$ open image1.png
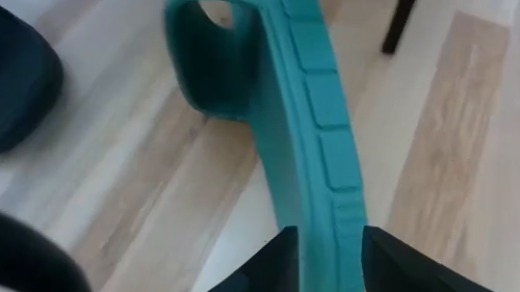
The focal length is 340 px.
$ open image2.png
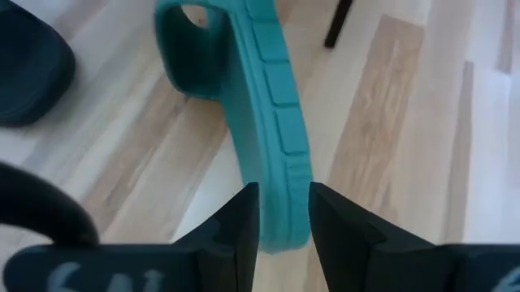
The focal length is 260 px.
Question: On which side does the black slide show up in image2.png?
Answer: left

